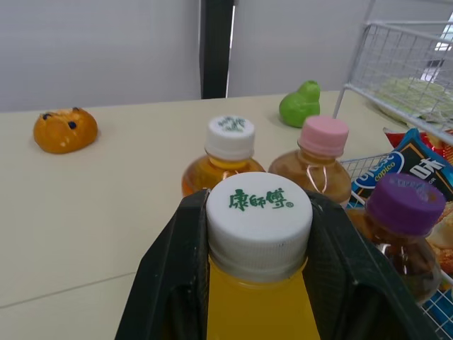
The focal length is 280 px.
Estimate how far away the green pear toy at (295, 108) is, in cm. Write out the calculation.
Physical size ≈ 8.0 cm
Edges: (281, 119), (319, 93)
Size in the image = sqrt((319 - 281)^2 + (119 - 93)^2) = 46 px
Depth = focal length * physical size / size in the image = 280 * 8.0 / 46 = 48.7 cm
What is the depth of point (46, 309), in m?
0.224
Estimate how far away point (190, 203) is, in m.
0.082
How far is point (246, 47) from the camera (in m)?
0.751
